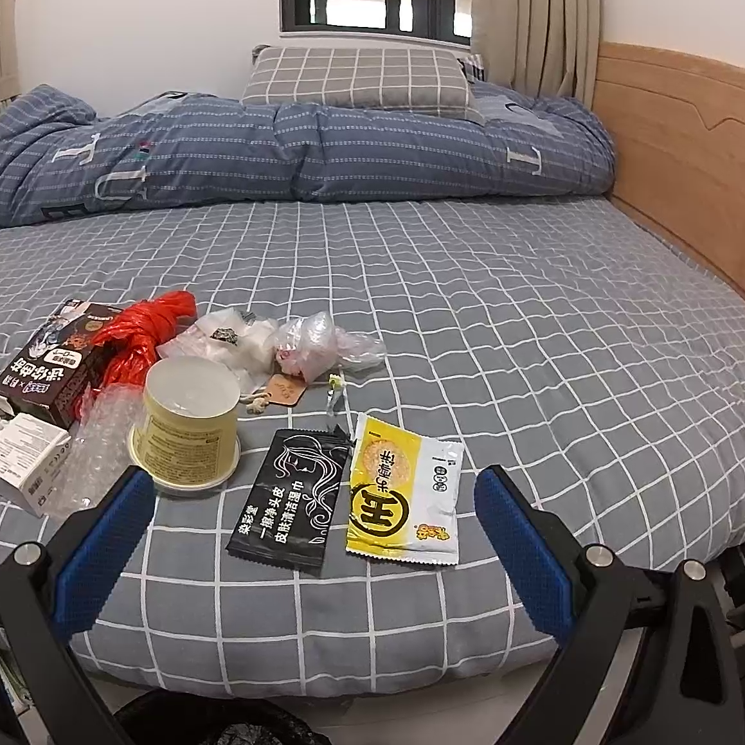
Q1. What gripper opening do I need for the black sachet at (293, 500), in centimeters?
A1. 6.0 cm.

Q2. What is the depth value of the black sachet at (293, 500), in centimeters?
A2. 26.1 cm.

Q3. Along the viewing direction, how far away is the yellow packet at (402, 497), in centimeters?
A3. 26.1 cm.

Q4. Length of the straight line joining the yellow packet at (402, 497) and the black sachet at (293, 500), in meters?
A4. 0.076 m.

